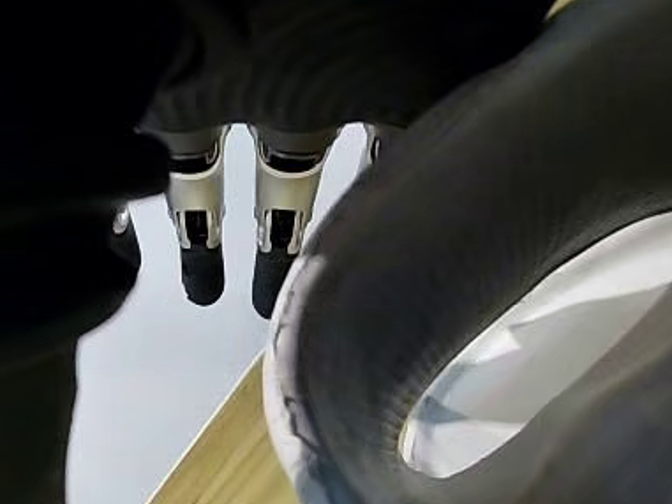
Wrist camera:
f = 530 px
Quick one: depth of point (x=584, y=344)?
Estimated at 13.9 centimeters.
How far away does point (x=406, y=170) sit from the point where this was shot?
About 9.0 centimeters.
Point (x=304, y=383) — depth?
8.6 centimeters or so.
